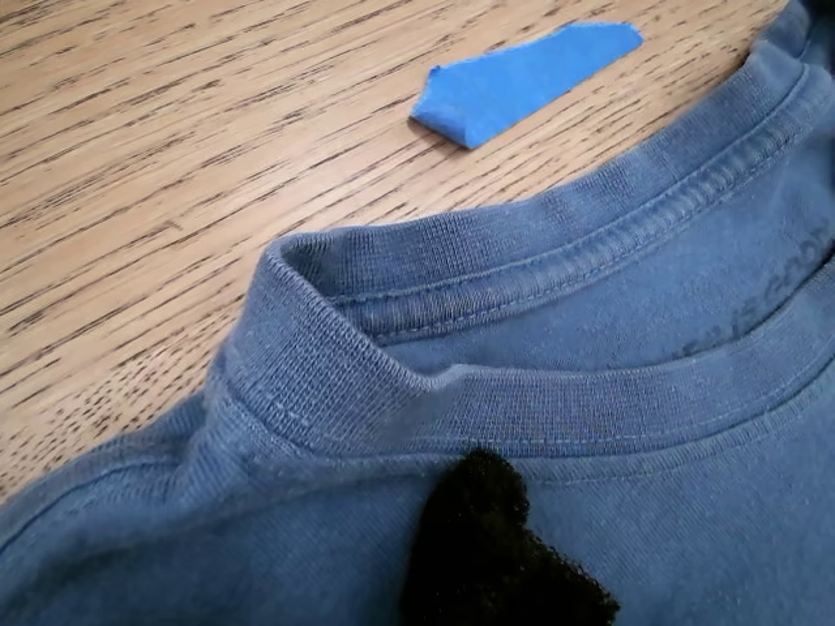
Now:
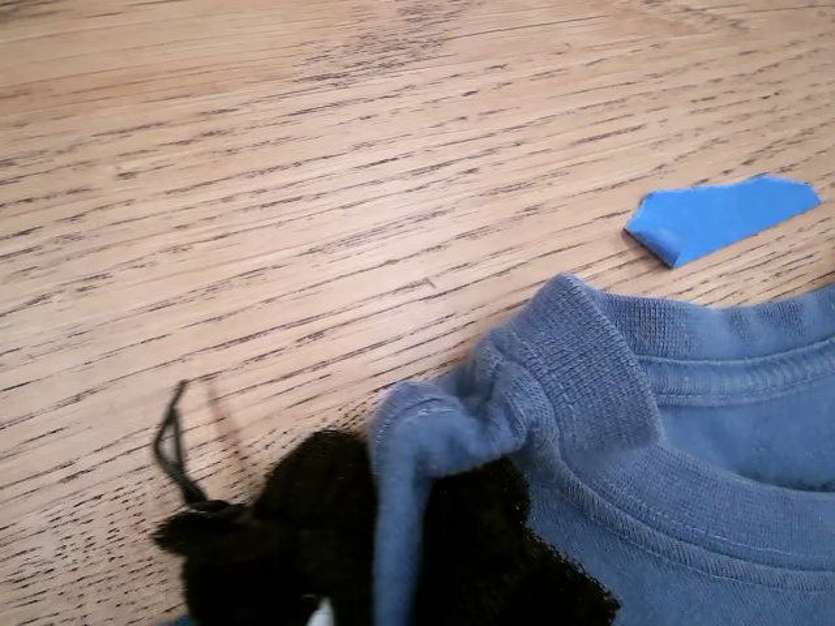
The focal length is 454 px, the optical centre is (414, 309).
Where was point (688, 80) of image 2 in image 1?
hidden
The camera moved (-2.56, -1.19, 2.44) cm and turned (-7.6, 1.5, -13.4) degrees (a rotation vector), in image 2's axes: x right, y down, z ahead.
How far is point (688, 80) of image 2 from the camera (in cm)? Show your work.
Match in image 1: hidden, so can't triangulate
Depth: about 12.3 cm
